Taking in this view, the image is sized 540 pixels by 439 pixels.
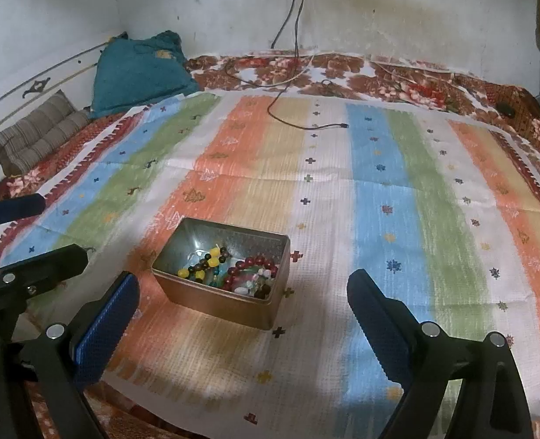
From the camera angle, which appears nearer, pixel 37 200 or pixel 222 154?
pixel 37 200

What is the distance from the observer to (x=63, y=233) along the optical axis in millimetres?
387

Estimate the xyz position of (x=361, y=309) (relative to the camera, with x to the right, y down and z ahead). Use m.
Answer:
(0.038, 0.037, 0.102)

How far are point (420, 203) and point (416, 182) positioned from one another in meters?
0.061

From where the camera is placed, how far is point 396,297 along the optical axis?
0.999 ft

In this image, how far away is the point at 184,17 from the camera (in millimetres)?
929

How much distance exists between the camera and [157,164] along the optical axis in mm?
528

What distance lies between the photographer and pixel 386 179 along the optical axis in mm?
466

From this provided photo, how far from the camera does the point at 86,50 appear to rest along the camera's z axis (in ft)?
2.650

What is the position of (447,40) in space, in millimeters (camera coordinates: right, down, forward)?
(748, -702, 732)

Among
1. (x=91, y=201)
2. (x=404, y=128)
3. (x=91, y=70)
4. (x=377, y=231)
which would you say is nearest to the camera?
(x=377, y=231)

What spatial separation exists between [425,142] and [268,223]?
46.2 centimetres

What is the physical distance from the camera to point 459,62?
77.8 cm

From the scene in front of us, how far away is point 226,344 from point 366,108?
27.42 inches

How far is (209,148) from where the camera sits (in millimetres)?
567

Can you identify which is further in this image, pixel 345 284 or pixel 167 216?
pixel 167 216

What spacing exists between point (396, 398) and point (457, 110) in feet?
2.959
